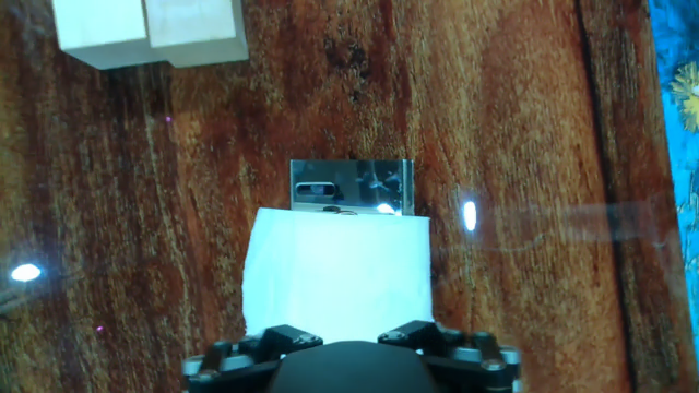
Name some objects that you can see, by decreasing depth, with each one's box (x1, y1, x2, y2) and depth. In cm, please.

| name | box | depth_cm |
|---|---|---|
| white box | [145, 0, 249, 68] | 34.3 |
| white box | [52, 0, 164, 70] | 34.3 |

